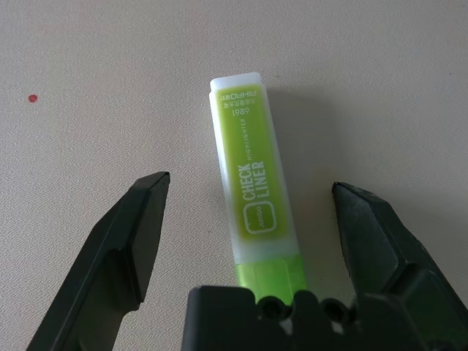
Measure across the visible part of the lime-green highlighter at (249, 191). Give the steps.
Actual size ~ 2.3 cm
Opposite edges: (225, 196), (285, 184)
Size in the image = sqrt((285 - 225)**2 + (196 - 184)**2) = 61 px
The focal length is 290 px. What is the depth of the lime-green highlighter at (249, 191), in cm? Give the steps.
Depth = focal length * actual size / size in the image = 290 * 2.3 / 61 = 10.9 cm
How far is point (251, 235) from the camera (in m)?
0.106
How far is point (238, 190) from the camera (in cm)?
11.0
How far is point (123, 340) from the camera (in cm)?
11.7
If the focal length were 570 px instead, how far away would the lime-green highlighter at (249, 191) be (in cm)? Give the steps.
Depth = focal length * actual size / size in the image = 570 * 2.3 / 61 = 21.5 cm
